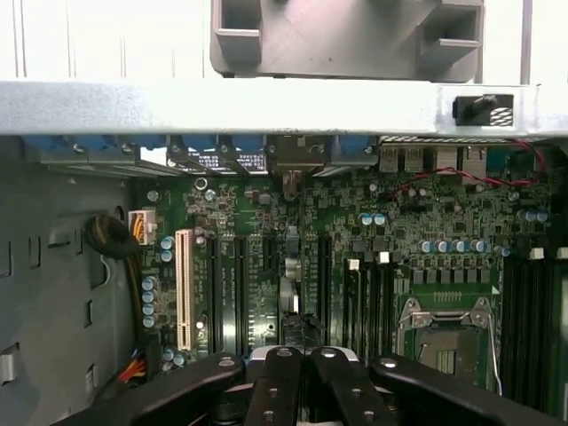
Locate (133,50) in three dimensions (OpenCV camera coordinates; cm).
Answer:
(-11.8, -13.1, 27.2)

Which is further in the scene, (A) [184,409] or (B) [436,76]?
(B) [436,76]

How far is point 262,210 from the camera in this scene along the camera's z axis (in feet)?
0.85

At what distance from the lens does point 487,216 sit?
0.26 metres

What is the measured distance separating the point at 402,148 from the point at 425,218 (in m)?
0.06

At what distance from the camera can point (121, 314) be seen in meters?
0.24

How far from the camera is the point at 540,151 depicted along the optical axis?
23.2 cm

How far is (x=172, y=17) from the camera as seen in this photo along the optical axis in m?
0.27

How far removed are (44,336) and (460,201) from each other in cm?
27.4

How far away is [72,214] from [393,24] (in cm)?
26.2

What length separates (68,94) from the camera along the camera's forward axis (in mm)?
104

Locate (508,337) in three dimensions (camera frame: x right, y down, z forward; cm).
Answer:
(17.5, 9.3, 26.7)

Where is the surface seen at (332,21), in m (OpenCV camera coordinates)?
(0.038, -0.151, 0.268)

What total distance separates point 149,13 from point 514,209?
0.32 metres

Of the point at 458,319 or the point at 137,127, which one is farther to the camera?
the point at 458,319

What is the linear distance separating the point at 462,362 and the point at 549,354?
0.07 meters

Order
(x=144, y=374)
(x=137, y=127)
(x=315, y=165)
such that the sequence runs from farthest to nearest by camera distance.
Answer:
(x=144, y=374) → (x=315, y=165) → (x=137, y=127)

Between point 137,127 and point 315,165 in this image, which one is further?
point 315,165

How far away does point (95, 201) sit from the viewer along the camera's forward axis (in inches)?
8.13

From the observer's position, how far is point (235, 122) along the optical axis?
10.6cm

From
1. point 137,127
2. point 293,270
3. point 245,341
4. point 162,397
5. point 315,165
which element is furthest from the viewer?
point 245,341

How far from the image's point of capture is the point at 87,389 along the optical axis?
7.82 inches

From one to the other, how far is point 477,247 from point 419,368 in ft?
0.63
